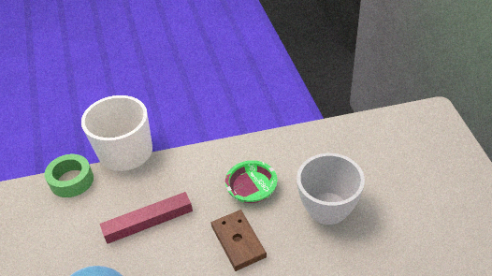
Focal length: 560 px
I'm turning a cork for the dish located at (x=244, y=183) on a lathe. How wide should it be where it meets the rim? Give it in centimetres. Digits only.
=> 5.0
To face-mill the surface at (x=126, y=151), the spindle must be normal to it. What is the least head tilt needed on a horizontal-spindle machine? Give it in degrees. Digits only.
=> 4
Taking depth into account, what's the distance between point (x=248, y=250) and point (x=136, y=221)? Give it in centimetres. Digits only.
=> 12.3
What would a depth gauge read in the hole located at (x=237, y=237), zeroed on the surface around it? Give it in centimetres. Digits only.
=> 0.6
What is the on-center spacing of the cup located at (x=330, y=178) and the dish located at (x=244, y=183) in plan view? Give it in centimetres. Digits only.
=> 9.0
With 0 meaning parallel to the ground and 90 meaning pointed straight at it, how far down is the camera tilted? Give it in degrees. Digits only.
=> 46
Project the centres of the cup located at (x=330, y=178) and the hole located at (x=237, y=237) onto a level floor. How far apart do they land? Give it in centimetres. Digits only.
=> 10.7
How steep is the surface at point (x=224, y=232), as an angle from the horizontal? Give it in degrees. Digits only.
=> 0
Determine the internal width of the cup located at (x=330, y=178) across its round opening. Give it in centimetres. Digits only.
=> 6.2
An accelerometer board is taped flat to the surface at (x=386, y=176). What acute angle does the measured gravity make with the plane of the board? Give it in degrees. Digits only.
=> 90
